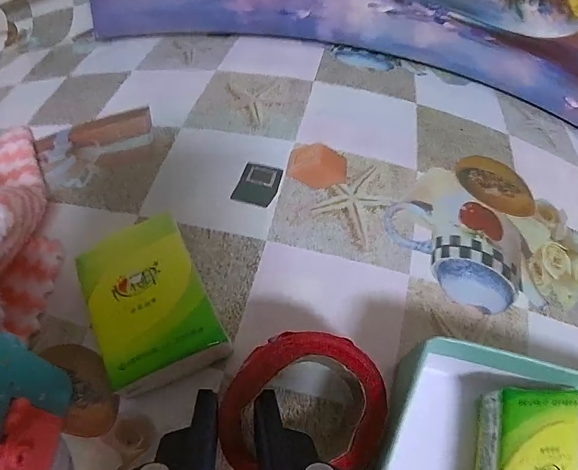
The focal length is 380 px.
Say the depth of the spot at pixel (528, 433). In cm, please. 10.2 cm
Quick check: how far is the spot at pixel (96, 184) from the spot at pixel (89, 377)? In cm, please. 10.8 cm
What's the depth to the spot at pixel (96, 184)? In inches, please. 7.5 in
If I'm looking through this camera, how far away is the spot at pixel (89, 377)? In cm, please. 13.5 cm
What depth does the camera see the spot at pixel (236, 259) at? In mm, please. 164 mm
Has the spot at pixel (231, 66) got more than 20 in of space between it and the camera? no
